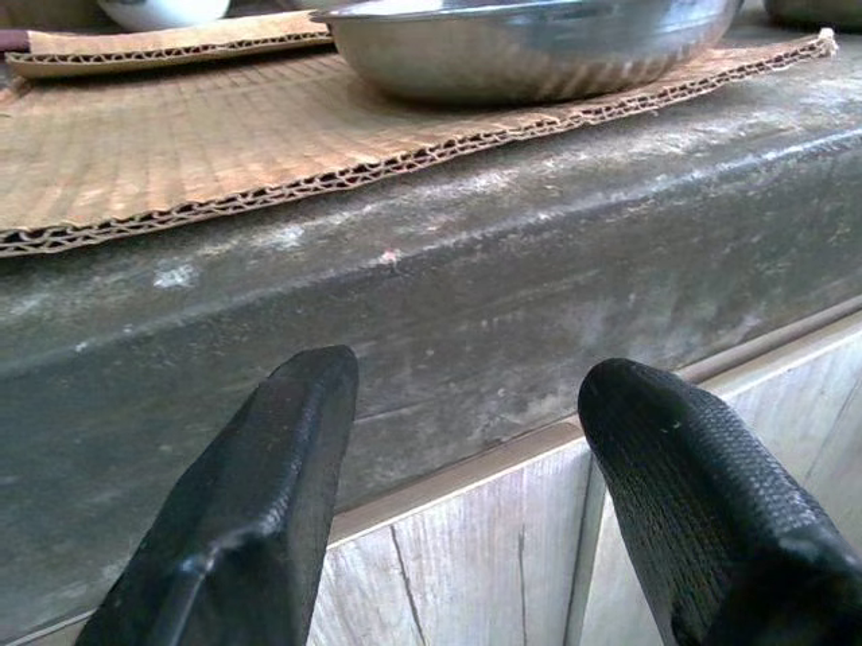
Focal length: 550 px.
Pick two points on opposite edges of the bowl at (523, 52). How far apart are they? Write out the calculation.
Actual size ~ 12.2 cm
Opposite edges: (340, 52), (701, 52)
Size in pixels = 701 - 340 = 361 px
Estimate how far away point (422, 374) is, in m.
0.149
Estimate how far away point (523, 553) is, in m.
0.235
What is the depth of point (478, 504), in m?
0.197
